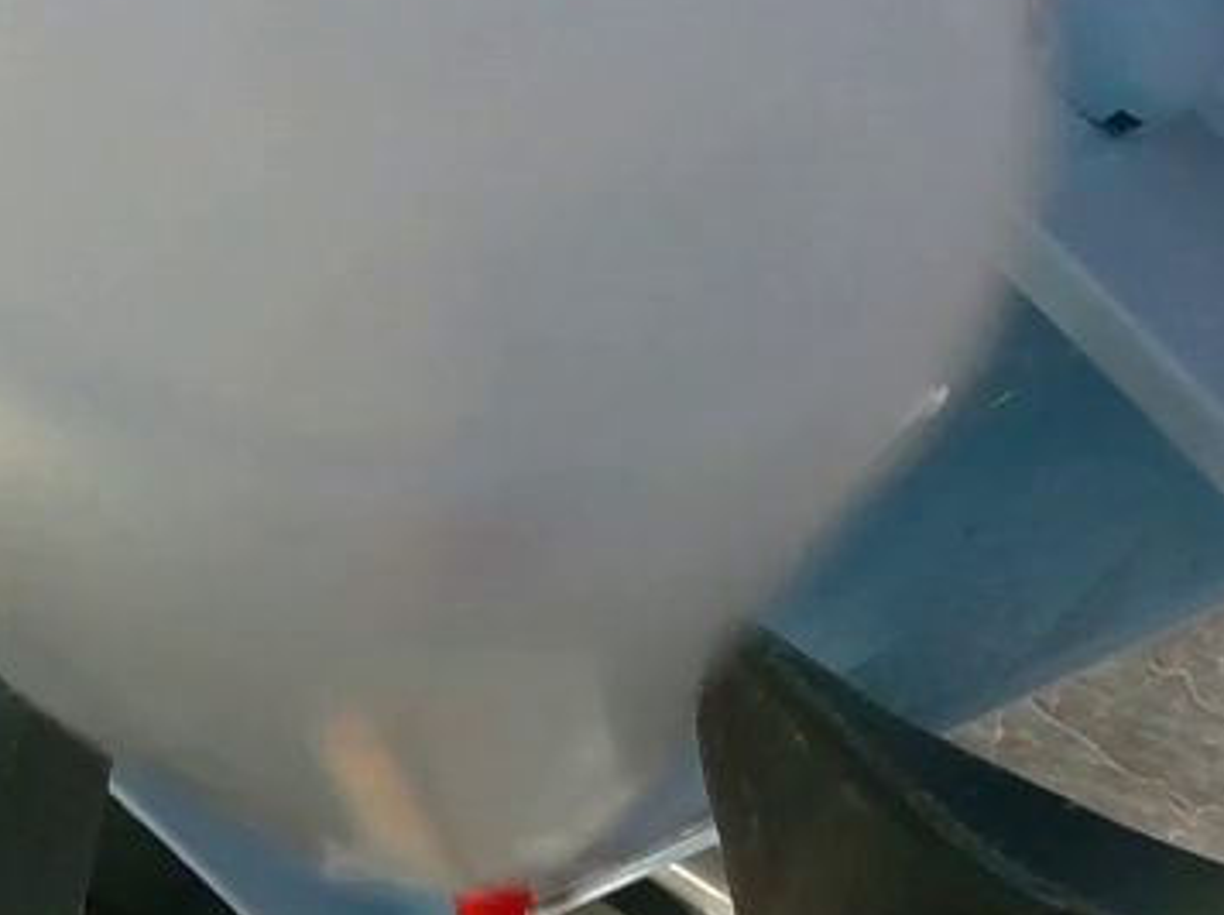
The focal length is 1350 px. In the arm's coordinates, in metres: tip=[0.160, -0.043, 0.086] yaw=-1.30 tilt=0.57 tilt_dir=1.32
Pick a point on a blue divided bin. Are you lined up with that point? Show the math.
Blue divided bin: at (1119, 532)
Going straight down, the gripper lands at: (659, 347)
Offset right in the picture ≈ 0.064 m
Offset up in the picture ≈ 0.028 m (as if seen from straight overhead; perspective puts the point's pixel below the landing spot)
Picture right, in the arm's axes = (cos(yaw), sin(yaw)) = (cos(-1.30), sin(-1.30)) = (0.267, -0.964)
Picture up, in the arm's axes = (-sin(yaw), cos(yaw)) = (0.964, 0.267)
Move = offset right · picture right + offset up · picture up = 0.064 · (0.267, -0.964) + 0.028 · (0.964, 0.267) = (0.044, -0.054) m
New position = tip + move = (0.160, -0.043) + (0.044, -0.054) = (0.204, -0.097) m
Length of the move = √(0.044² + (-0.054)²) = 0.070 m
Lined up (within 0.02 m)? 0.070 ≥ 0.02, so no
